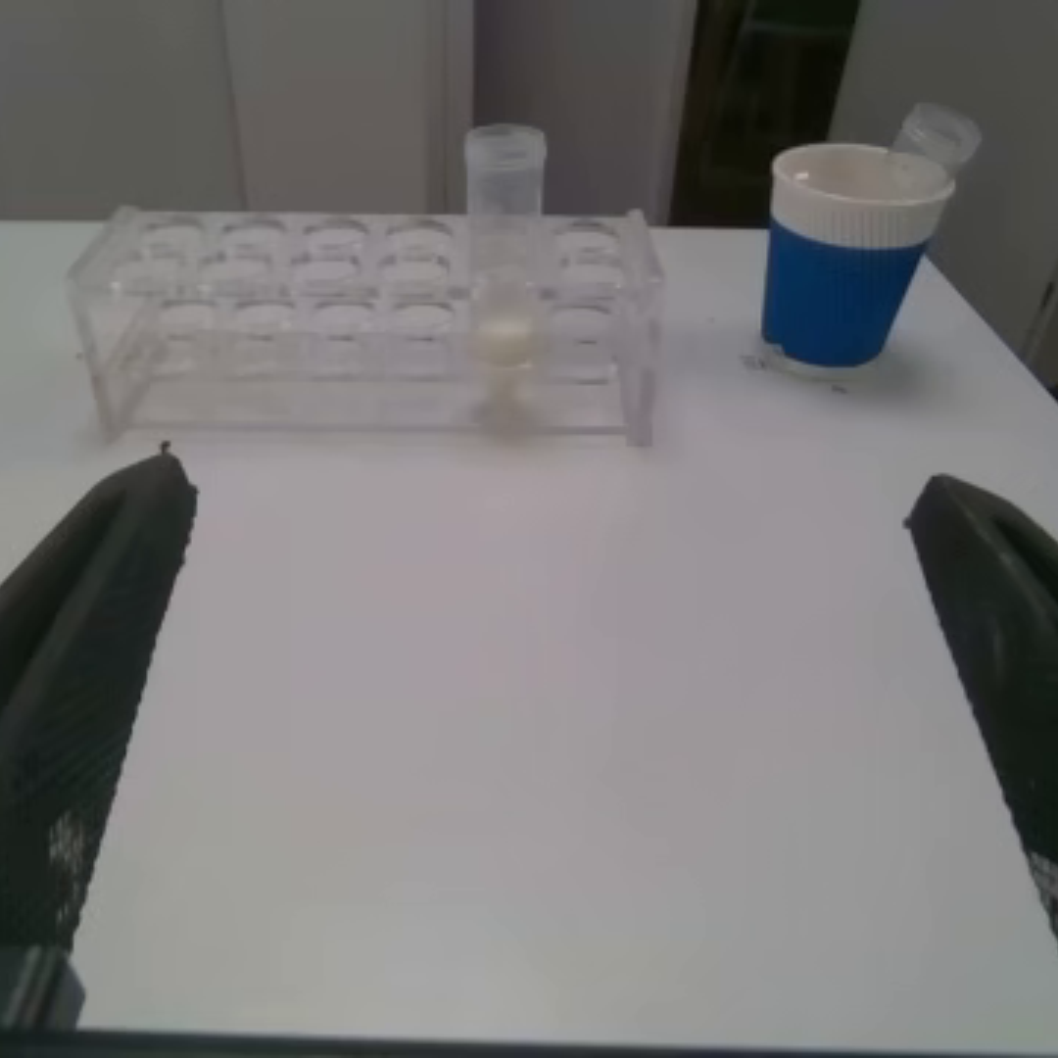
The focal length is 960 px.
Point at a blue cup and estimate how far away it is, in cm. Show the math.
Position in the image: (836, 239)
Opposite edges: (849, 369), (866, 146)
Size in pixels = √((866 - 849)² + (369 - 146)²) = 224 px
Real size ≈ 10.3 cm
Distance from the camera = focal length · real size / size in pixels = 960 · 10.3 / 224 = 44.1 cm
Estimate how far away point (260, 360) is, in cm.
42.6
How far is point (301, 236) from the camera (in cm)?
42.4
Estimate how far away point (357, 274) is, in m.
0.40
